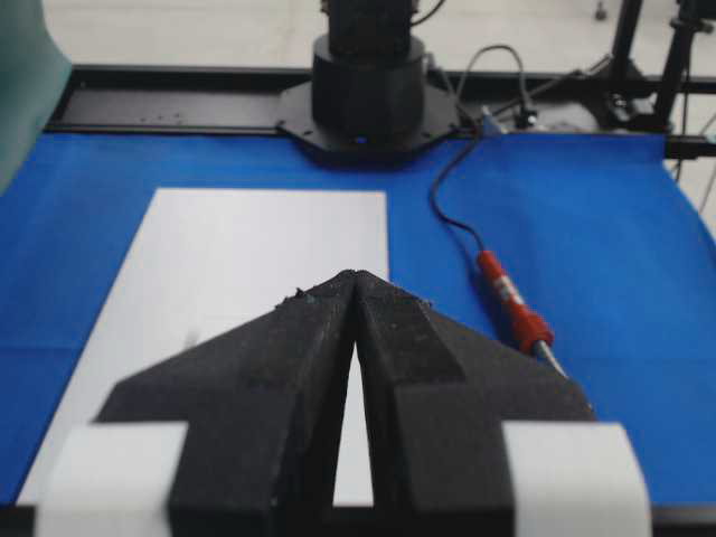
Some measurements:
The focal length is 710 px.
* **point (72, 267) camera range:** 575 mm
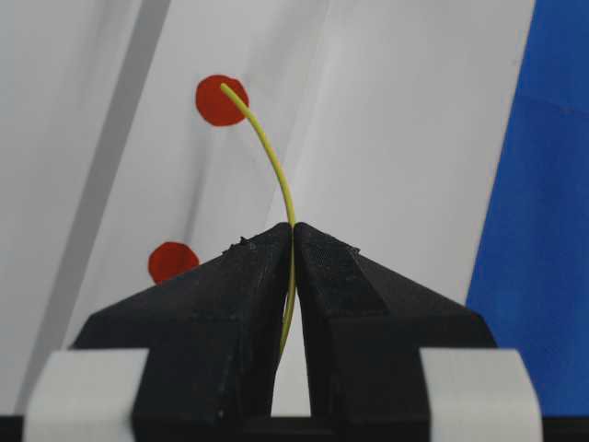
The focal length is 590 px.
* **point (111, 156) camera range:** 203 mm
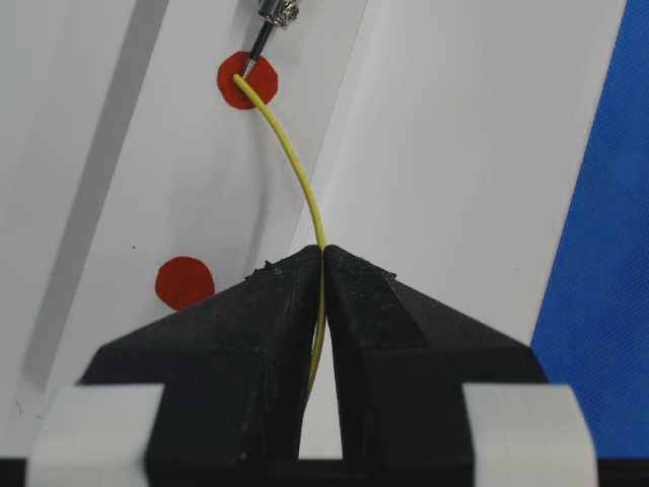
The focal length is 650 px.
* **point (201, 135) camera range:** 180 mm
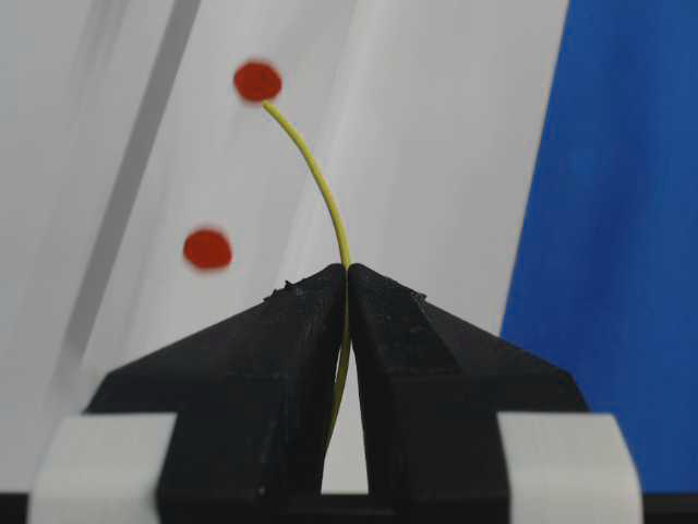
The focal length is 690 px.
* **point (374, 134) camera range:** 273 mm
